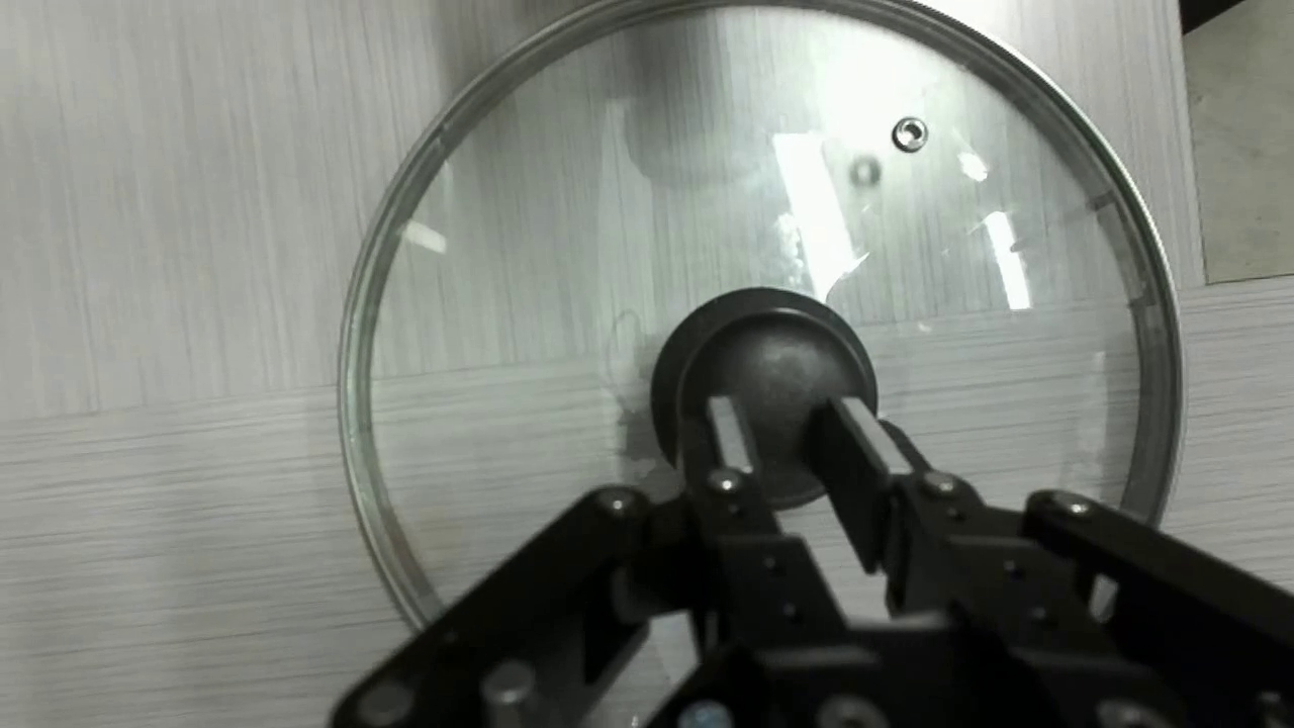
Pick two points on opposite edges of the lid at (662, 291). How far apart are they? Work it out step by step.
Actual size ≈ 24.8 cm
Edges: (344, 337), (1150, 223)
Size in pixels = √((1150 - 344)² + (337 - 223)²) = 814 px
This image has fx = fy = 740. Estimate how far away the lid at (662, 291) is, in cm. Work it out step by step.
Depth = focal length × actual size / size in pixels = 740 × 24.8 / 814 = 22.5 cm
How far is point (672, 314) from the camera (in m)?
0.231
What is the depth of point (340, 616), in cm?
24.2
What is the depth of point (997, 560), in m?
0.101
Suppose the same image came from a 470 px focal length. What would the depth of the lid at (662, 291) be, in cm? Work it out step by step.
Depth = focal length × actual size / size in pixels = 470 × 24.8 / 814 = 14.3 cm
